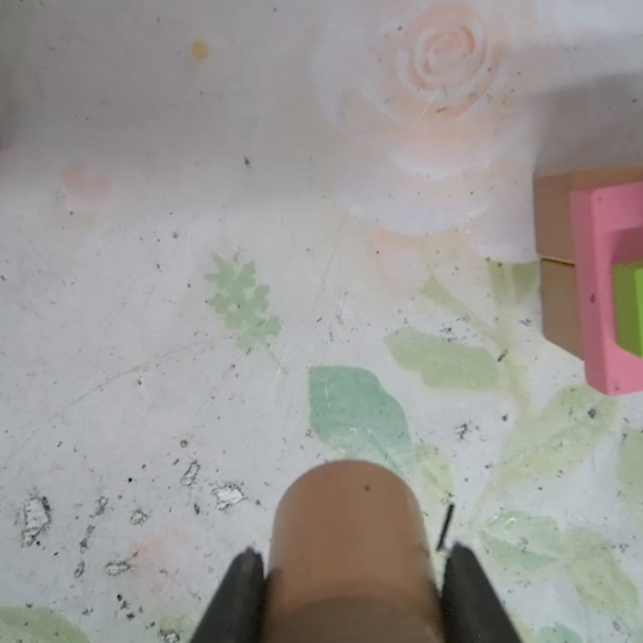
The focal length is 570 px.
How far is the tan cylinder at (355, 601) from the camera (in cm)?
8.2
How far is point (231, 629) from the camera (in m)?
0.076
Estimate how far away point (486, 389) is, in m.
0.218
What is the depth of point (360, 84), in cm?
20.3
